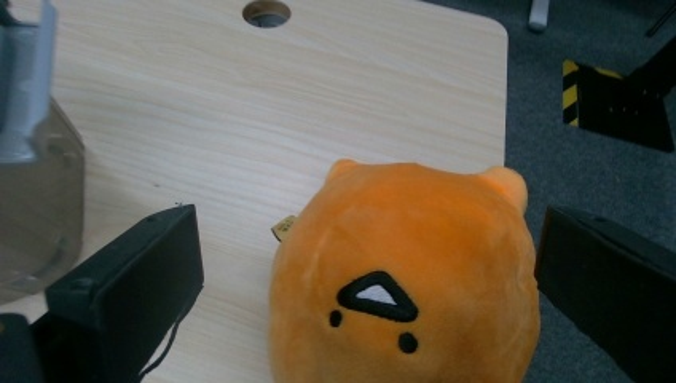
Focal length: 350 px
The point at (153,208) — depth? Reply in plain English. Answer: 24.3 centimeters or so.
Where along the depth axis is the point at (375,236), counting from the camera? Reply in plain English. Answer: 12.8 centimeters, roughly.
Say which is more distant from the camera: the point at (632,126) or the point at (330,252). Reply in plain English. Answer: It's the point at (632,126).
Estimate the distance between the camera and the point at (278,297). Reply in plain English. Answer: 14.0 centimeters.
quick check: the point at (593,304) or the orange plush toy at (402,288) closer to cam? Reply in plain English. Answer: Looks like the point at (593,304).
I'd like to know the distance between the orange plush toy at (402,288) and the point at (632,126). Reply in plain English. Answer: 148.0 centimeters
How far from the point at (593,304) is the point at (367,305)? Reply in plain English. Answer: Roughly 6.6 centimeters.
